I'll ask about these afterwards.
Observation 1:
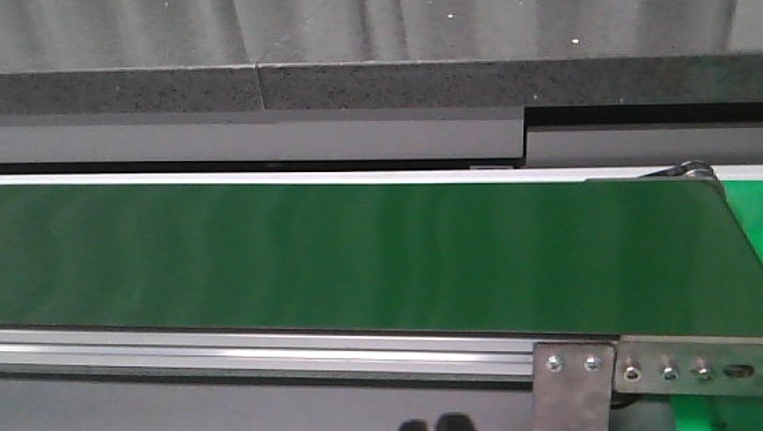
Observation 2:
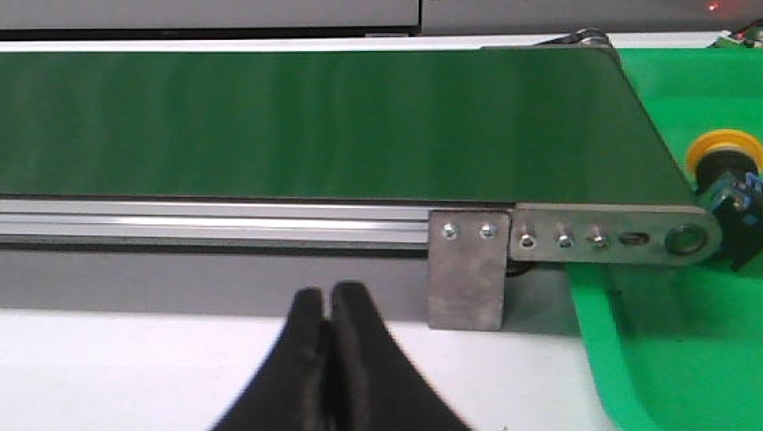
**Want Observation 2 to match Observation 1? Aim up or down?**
up

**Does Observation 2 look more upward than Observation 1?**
no

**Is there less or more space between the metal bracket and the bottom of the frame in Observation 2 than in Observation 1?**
more

